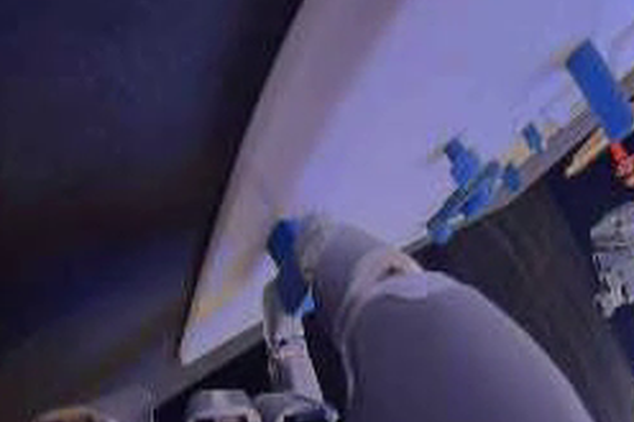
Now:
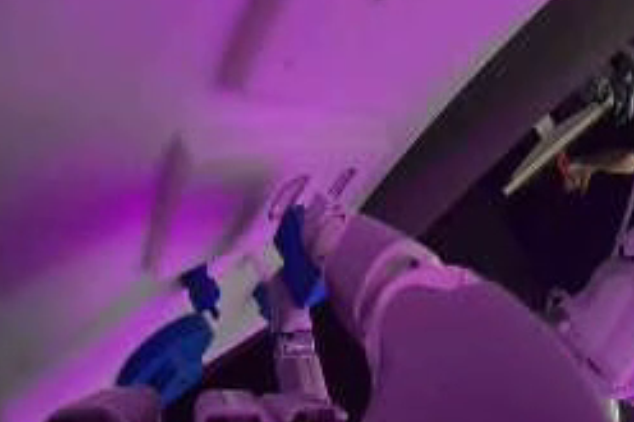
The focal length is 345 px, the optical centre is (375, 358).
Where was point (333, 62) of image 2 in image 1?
[627, 52]
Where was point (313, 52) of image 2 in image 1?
[629, 47]
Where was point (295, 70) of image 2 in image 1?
[623, 52]
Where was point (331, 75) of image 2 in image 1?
[623, 56]
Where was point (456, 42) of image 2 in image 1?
out of view
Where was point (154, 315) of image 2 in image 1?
[502, 149]
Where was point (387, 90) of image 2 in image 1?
[620, 67]
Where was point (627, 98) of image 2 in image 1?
out of view
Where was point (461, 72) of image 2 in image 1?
[632, 65]
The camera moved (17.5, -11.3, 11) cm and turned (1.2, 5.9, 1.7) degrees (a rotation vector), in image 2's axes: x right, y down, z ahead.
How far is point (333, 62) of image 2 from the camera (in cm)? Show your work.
Same point in image 1: (627, 52)
Lens distortion: too large to triangulate
Estimated depth ≈ 8.8 cm
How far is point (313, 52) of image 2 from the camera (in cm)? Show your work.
Same point in image 1: (629, 47)
Lens distortion: too large to triangulate
Estimated depth ≈ 7.9 cm
